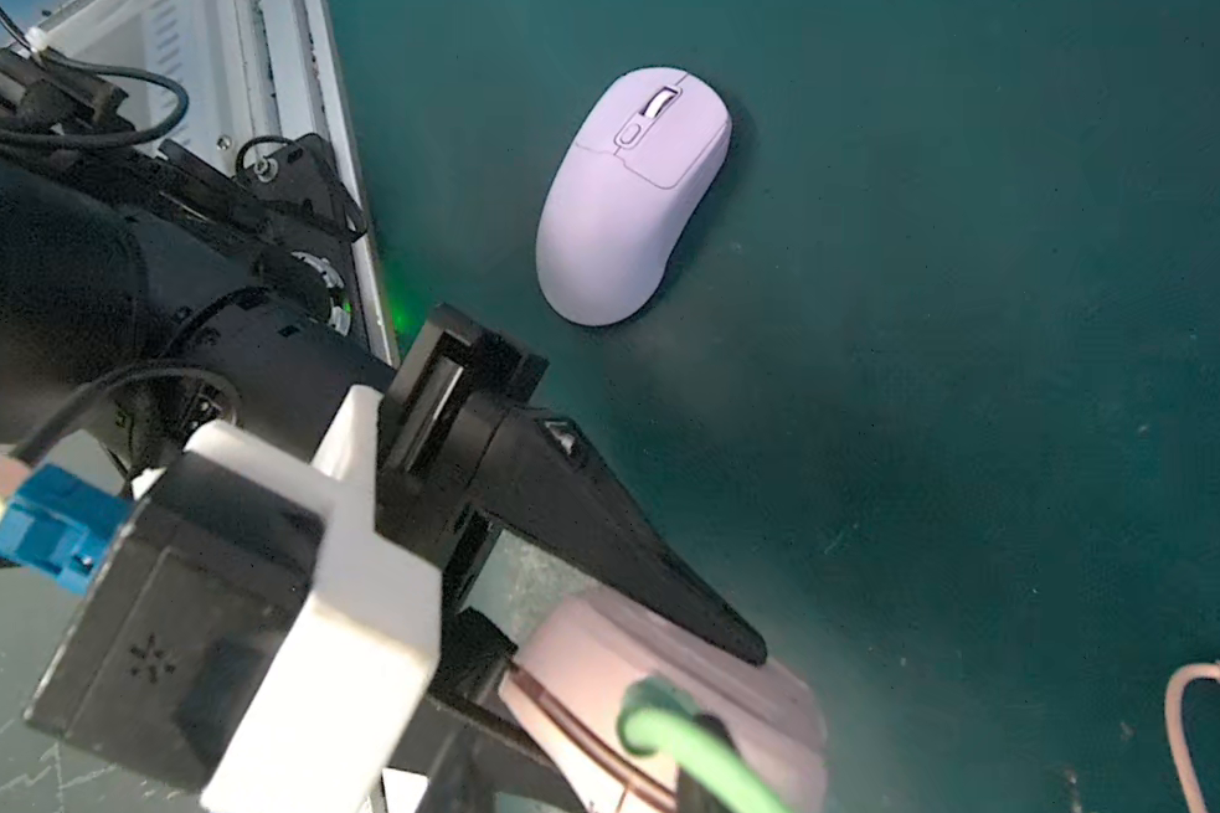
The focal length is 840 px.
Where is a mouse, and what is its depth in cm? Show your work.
Location: (650, 145)
Edges: (563, 162), (686, 225)
Apparent size = √((686 − 563)² + (225 − 162)²) = 138 px
Physical size ≈ 5.8 cm
Distance = focal length × physical size ÷ apparent size = 840 × 5.8 ÷ 138 = 35.3 cm
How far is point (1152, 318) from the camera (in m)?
0.29
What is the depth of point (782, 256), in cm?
34.9
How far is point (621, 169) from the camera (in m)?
0.35
